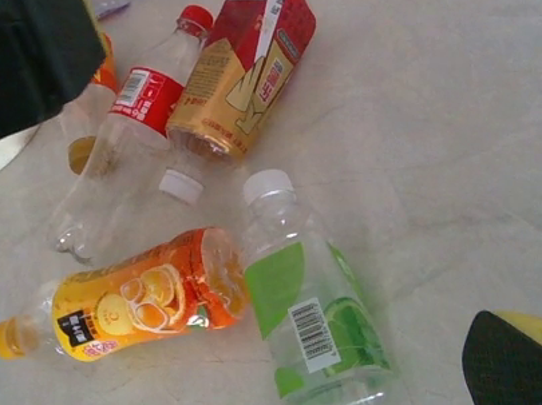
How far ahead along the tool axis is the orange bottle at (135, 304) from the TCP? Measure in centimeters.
18.5

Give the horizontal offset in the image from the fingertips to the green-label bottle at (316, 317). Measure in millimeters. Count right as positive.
+59

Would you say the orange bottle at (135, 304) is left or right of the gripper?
left

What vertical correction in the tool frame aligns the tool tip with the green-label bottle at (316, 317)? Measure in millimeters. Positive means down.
+125

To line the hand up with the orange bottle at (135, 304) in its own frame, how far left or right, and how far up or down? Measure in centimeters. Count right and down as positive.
[-4.0, +16.4]

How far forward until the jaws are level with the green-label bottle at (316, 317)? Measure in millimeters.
134

